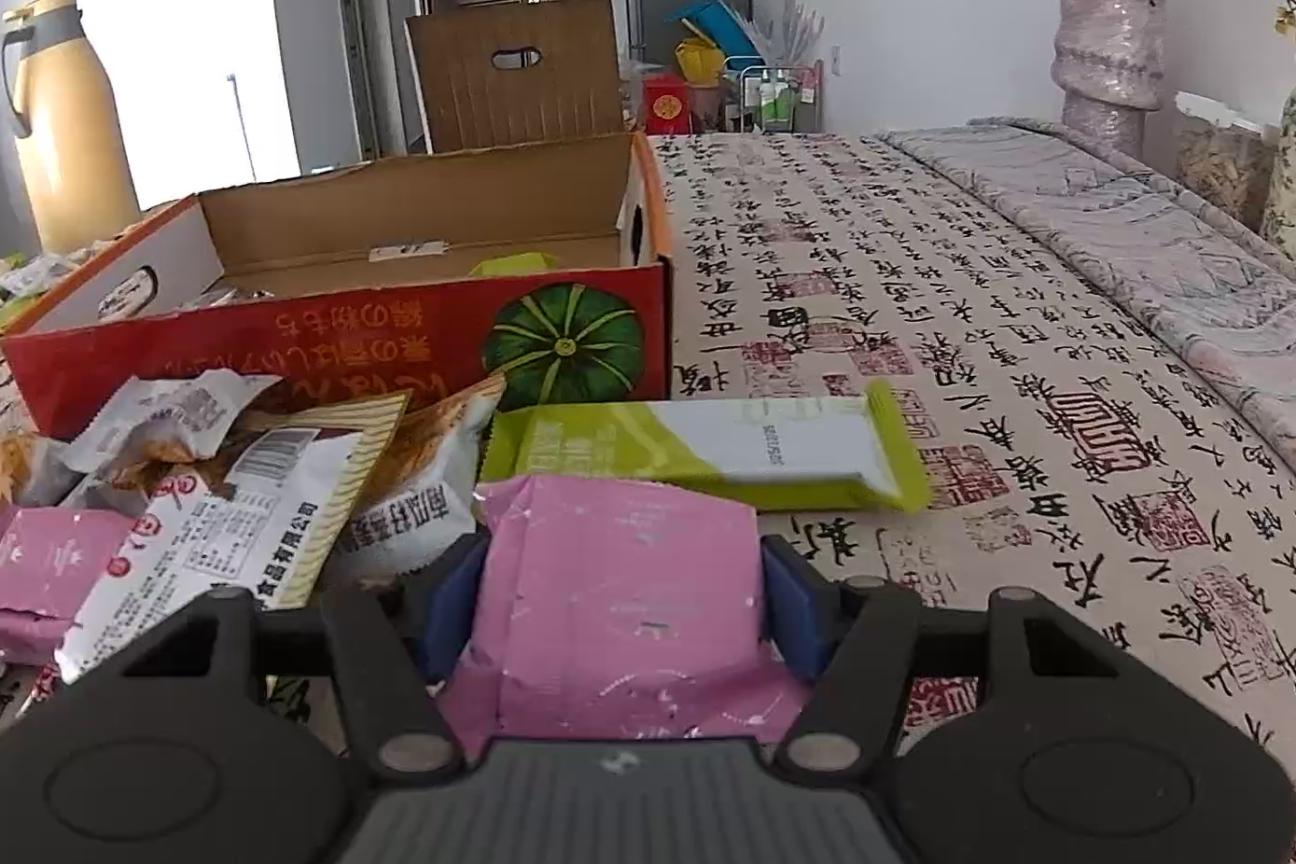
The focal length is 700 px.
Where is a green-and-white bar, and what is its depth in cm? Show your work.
Location: (714, 453)
Opposite edges: (501, 438), (915, 447)
Apparent size = sqrt((915 - 501)^2 + (447 - 438)^2) = 414 px
True size: about 14.3 cm
Distance from the camera = focal length * true size / apparent size = 700 * 14.3 / 414 = 24.2 cm
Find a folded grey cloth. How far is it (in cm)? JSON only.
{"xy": [1180, 271], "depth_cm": 36.8}
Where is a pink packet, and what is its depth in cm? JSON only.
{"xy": [620, 589], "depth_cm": 11.7}
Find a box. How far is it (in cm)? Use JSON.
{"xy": [340, 327], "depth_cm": 23.9}
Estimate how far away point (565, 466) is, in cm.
22.2
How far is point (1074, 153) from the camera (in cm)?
57.4
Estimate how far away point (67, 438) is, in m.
0.27
